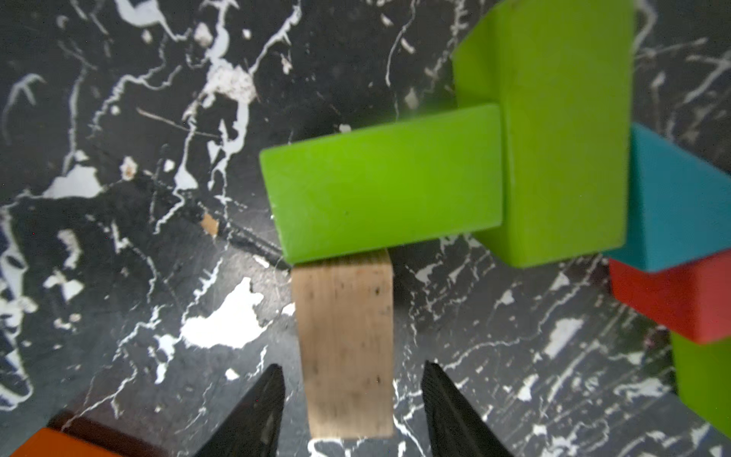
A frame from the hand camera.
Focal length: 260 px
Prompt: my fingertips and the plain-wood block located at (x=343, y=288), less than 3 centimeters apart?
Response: Nope

